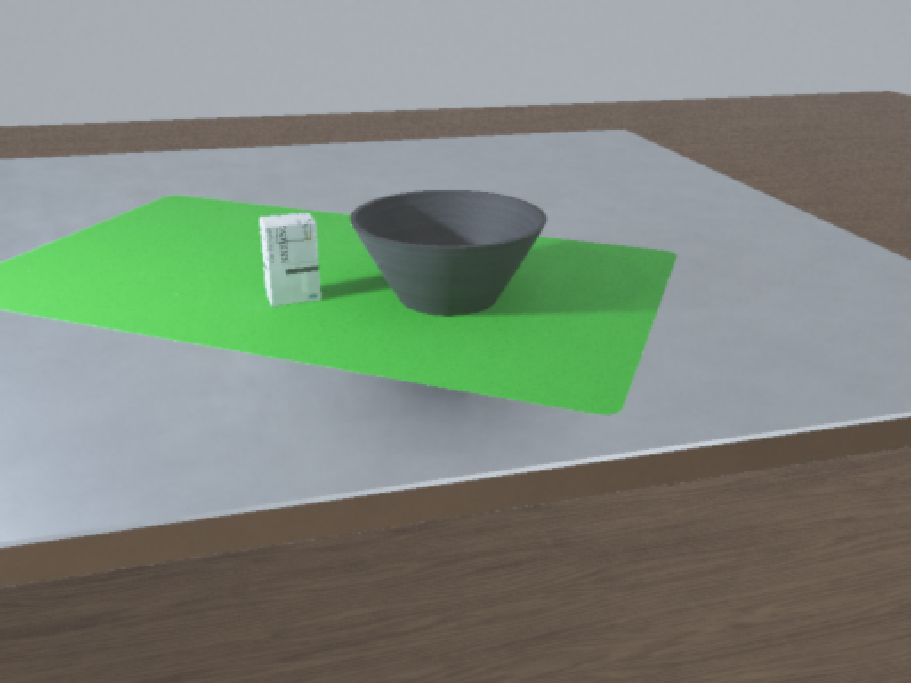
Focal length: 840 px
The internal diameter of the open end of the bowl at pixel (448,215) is 16cm.
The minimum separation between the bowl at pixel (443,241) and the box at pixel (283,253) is 3cm.
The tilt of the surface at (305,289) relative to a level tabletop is 90 degrees.
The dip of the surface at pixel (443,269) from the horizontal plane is 62 degrees.
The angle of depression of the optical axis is 25 degrees.
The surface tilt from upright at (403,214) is 28 degrees.
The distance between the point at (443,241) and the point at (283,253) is 16cm.
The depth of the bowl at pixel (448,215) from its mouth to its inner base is 7cm.
